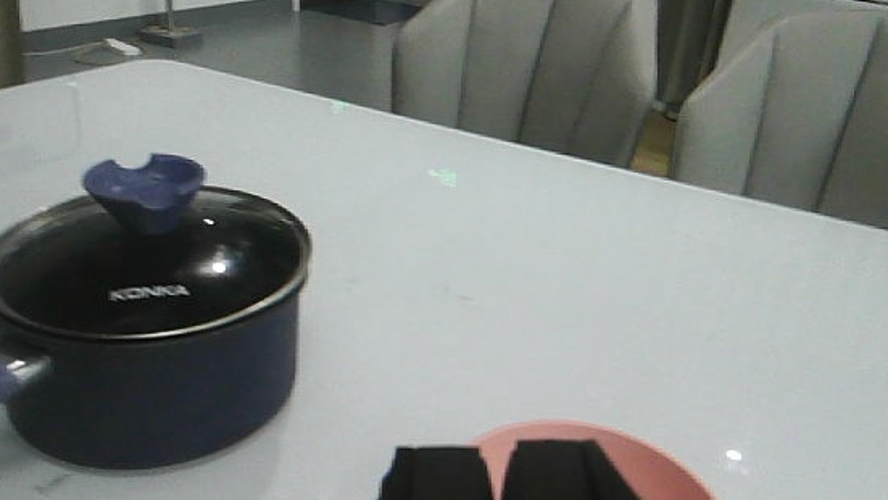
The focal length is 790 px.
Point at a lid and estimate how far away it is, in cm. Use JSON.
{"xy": [81, 273], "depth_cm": 41.2}
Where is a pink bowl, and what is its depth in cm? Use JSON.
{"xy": [674, 495], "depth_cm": 38.7}
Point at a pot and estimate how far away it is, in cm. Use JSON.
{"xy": [137, 302], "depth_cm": 39.8}
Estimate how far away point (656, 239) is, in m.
0.776
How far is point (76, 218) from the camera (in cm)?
46.4
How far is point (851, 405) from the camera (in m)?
0.559
